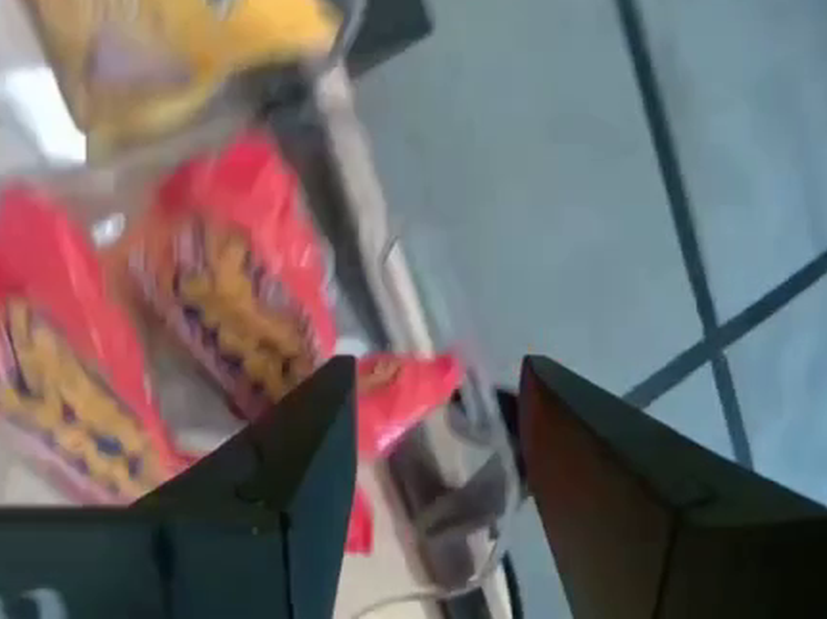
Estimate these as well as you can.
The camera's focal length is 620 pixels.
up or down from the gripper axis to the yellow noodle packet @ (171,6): up
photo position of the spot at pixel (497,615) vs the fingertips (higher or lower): lower
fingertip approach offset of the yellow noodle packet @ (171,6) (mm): 106
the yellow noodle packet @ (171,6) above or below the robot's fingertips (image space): above
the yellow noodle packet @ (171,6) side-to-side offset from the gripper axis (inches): left by 3
